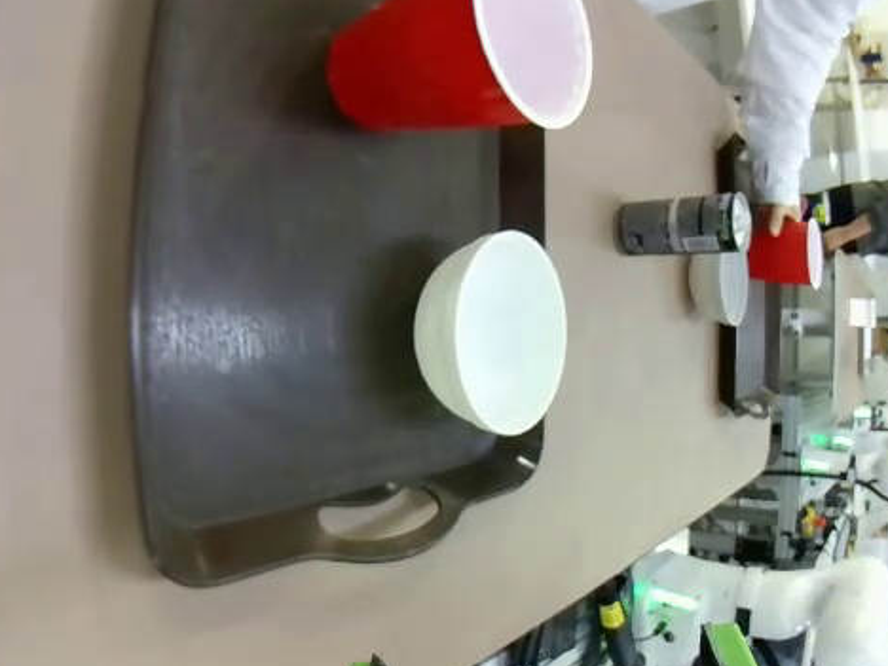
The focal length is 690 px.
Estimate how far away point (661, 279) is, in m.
0.71
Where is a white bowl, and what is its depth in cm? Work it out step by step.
Pixel: (490, 331)
Opposite edges: (490, 236), (490, 431)
Size in pixels = 431 − 236 = 195 px
True size ≈ 10.2 cm
Distance = focal length × true size / size in pixels = 690 × 10.2 / 195 = 36.1 cm
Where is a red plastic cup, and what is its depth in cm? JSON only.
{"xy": [481, 46], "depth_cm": 24.8}
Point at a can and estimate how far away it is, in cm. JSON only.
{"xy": [714, 222], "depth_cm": 55.1}
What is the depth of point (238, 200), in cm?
28.2
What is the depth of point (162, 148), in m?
0.24
